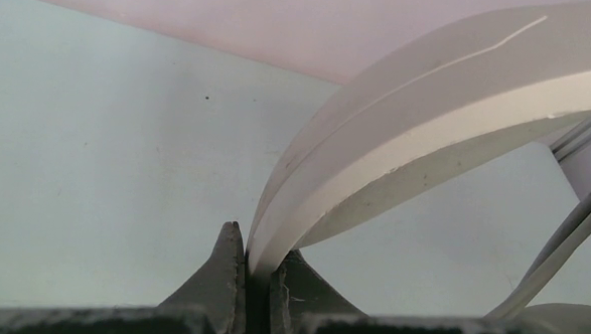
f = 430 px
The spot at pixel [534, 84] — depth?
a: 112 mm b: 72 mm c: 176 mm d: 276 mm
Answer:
b
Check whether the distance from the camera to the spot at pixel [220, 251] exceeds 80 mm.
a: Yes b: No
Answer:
a
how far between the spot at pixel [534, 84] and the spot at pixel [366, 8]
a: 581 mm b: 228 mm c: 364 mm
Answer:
a
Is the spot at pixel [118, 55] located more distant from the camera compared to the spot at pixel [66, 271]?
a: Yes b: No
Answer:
a
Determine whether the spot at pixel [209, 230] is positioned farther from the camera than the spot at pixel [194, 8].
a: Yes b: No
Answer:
b
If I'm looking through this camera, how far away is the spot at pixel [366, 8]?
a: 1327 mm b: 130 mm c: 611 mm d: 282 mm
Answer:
c
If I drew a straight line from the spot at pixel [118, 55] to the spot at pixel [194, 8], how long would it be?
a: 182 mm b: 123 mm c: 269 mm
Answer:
b
